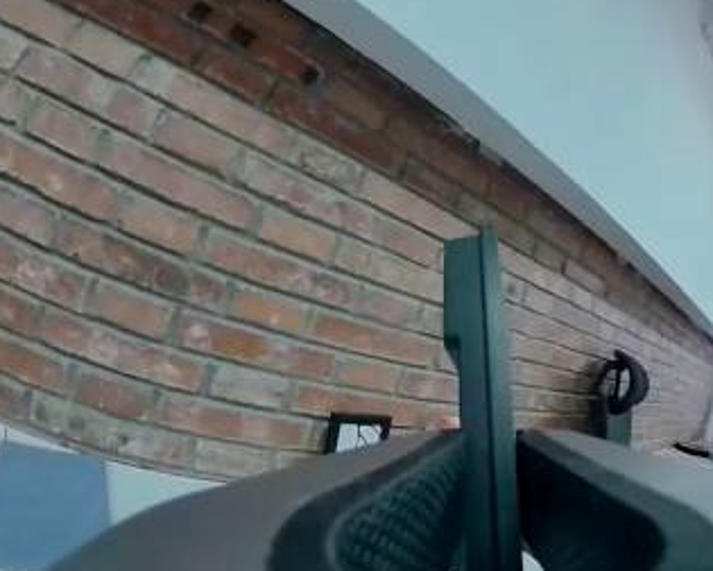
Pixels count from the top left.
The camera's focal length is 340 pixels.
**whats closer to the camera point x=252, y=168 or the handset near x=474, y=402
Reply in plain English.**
The handset near x=474, y=402, by the look of it.

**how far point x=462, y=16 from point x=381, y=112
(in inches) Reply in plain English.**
About 8.0 inches apart.

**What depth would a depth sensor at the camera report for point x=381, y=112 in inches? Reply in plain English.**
The depth is 21.3 inches.

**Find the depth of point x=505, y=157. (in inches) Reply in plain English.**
I'd say 22.5 inches.

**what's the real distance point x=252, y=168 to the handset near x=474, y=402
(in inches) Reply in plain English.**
Roughly 18.8 inches in a straight line.

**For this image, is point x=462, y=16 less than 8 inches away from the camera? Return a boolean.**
False

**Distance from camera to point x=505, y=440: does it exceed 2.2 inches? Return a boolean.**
True

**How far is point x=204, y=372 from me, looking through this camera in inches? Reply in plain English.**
Roughly 19.6 inches from the viewpoint.

